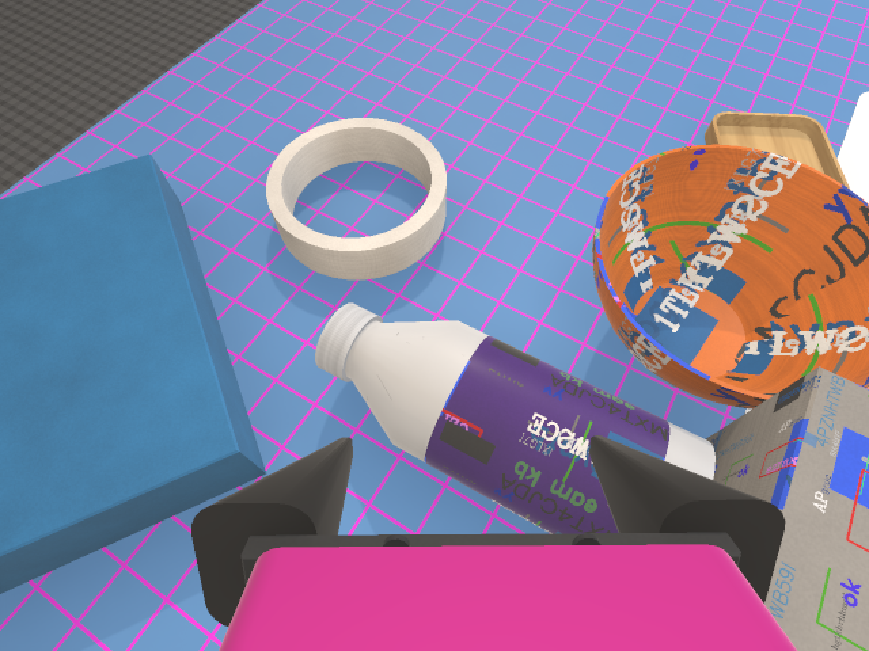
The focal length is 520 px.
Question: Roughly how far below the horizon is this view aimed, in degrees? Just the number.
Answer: 61

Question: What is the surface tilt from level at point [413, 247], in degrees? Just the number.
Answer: 90

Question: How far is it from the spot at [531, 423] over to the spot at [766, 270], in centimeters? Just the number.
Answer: 15.1

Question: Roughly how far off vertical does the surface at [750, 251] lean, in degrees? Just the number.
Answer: 35

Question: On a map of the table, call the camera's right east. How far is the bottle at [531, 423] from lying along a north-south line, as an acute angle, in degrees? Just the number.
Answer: 61

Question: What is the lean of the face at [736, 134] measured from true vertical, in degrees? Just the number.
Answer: 90

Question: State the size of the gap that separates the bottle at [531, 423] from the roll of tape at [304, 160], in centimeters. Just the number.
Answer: 3.3

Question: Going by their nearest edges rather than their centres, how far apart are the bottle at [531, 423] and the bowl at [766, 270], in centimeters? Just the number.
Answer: 1.4

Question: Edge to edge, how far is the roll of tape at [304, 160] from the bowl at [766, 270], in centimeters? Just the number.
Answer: 7.8

